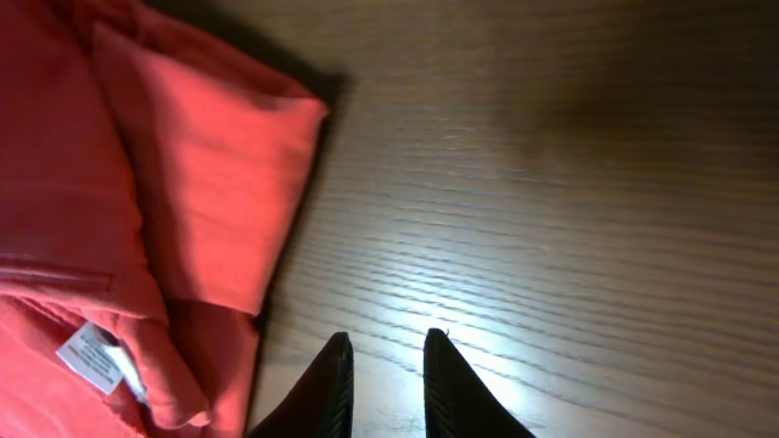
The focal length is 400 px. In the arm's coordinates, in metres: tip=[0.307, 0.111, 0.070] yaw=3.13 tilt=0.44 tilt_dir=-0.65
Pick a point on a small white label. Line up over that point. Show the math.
Small white label: at (82, 353)
Spot straight below the gripper: (455, 268)
Error right in the picture ≈ -0.168 m
Error up in the picture ≈ -0.047 m
Picture right, in the arm's axes = (cos(yaw), sin(yaw)) = (cos(3.13), sin(3.13)) = (-1.000, 0.012)
Picture up, in the arm's axes = (-sin(yaw), cos(yaw)) = (-0.012, -1.000)
Move = error right * picture right + error up * picture up = -0.168 * (-1.000, 0.012) + (-0.047) * (-0.012, -1.000) = (0.169, 0.045) m
Goal = tip + move = (0.307, 0.111) + (0.169, 0.045) = (0.476, 0.156) m
Distance to move = sqrt(0.169^2 + 0.045^2) = 0.175 m
Already lined up (within 0.02 m)? 0.175 >= 0.02, so no
